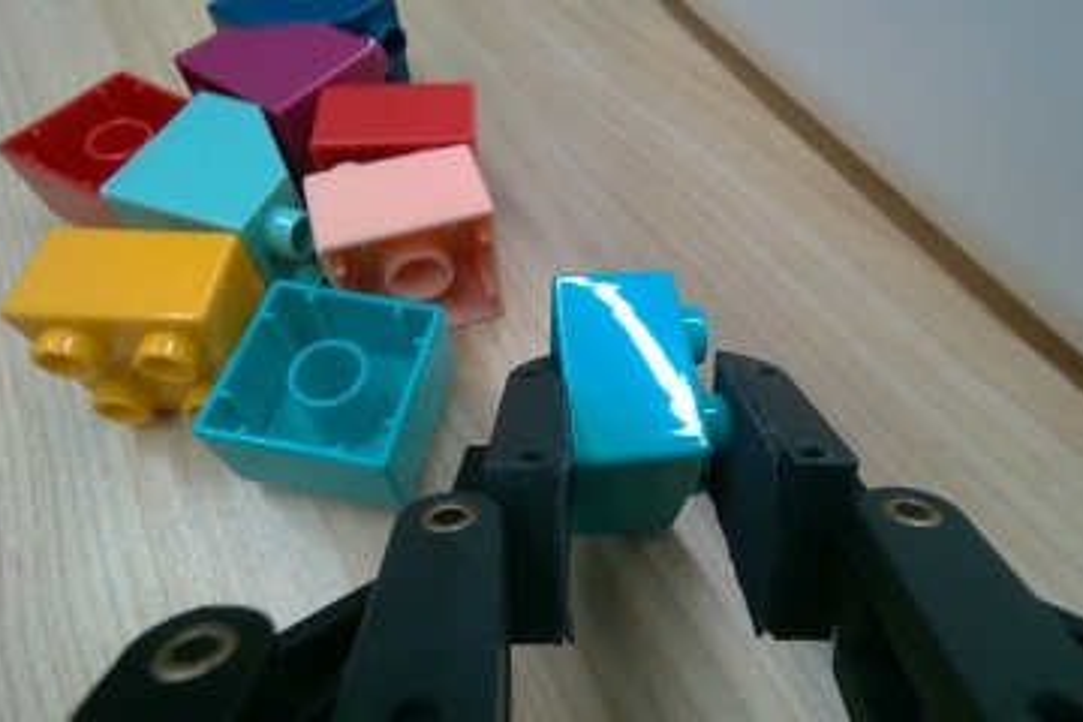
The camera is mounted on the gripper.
**If I drag the pink brick seen at (x=407, y=230) straight away from the yellow brick seen at (x=130, y=311), which way does it move in the image, left or right?**
Right

**To switch this shot from landscape to portrait, suppose you rotate it a quarter turn to the right, clockwise. Would the turquoise brick seen at (x=630, y=395) then sit above or below the pink brick seen at (x=407, y=230)?**
Below

**If a strip of tape covers one side edge of the picture far enough to hide the turquoise brick seen at (x=630, y=395) but not the yellow brick seen at (x=130, y=311), which edge is it on: right or left?**
Right

**Which is nearer to bumping into the top border of the picture: the turquoise brick seen at (x=630, y=395) or the pink brick seen at (x=407, y=230)?**
The pink brick

